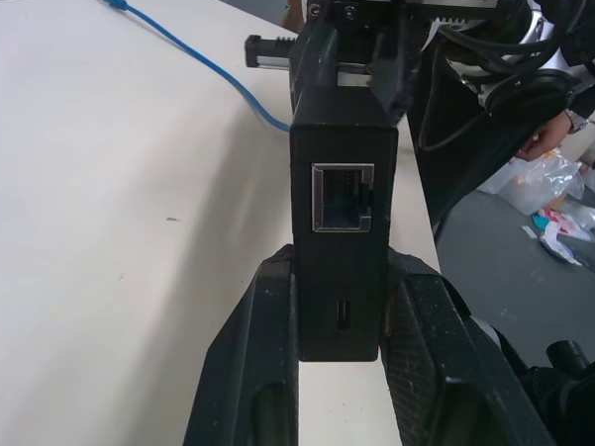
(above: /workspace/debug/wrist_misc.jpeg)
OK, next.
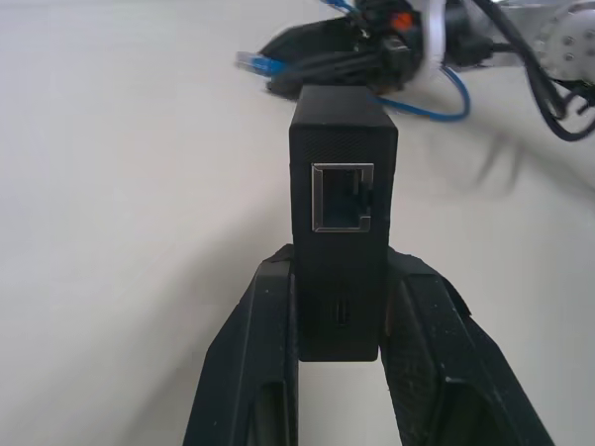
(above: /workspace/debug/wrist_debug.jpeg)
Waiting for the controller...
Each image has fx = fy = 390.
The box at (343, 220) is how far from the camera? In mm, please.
78 mm
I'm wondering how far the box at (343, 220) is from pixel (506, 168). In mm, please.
273 mm
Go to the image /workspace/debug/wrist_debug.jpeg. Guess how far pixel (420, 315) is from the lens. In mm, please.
67 mm
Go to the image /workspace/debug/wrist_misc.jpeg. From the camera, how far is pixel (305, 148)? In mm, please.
77 mm
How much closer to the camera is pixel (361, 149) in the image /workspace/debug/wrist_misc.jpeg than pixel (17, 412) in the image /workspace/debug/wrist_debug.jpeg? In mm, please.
26 mm
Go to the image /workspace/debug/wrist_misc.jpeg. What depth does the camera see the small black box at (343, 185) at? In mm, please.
77 mm
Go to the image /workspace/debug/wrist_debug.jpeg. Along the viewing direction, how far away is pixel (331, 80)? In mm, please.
259 mm
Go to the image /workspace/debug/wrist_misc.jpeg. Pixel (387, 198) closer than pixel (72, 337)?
yes
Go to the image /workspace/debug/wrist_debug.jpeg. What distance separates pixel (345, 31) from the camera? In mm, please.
264 mm
